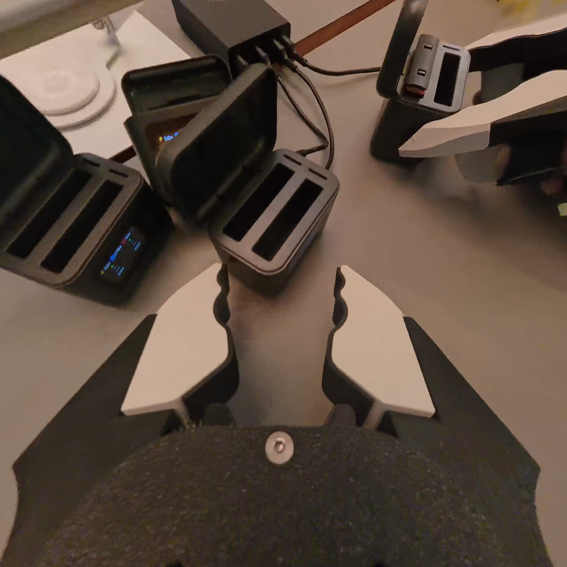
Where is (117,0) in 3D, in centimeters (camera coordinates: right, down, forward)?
(-7.9, -13.4, 11.3)

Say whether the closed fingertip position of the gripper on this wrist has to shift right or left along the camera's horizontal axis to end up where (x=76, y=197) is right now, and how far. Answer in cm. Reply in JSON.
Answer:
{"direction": "left", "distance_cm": 10.9}

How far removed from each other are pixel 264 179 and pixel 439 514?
0.144 metres

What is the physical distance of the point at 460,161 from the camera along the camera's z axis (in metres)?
0.171

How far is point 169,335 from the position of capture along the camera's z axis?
0.261 ft

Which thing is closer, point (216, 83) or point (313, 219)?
point (313, 219)

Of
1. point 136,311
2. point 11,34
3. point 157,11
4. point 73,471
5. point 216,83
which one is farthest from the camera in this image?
point 157,11

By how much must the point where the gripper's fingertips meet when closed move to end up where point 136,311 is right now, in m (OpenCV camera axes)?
(-0.098, 0.028, 0.017)

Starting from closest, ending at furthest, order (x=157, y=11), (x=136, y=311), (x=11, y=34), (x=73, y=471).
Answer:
(x=73, y=471) → (x=11, y=34) → (x=136, y=311) → (x=157, y=11)

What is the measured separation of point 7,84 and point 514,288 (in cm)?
31.3

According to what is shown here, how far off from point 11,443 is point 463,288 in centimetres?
30.1

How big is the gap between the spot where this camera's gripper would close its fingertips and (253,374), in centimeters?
7.0

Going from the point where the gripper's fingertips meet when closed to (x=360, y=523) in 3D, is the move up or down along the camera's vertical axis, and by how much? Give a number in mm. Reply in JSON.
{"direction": "down", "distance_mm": 50}

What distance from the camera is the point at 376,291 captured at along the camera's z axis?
10.4cm

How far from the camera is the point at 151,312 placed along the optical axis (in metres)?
0.161

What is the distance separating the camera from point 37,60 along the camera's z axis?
0.213 m

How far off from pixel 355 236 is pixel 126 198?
152 millimetres

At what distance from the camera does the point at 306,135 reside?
0.213 m

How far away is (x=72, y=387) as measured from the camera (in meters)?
0.144

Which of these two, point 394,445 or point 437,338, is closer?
point 394,445

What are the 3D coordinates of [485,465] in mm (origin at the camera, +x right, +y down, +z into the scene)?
(43, 39, 51)

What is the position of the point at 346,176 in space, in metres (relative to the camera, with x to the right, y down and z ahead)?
(0.053, -0.091, 0.202)

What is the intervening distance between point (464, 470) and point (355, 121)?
0.841 feet

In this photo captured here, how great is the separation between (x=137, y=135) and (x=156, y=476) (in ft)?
0.515

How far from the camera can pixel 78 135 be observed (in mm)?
196

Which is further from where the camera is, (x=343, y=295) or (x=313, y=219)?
(x=313, y=219)

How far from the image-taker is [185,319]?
0.086m
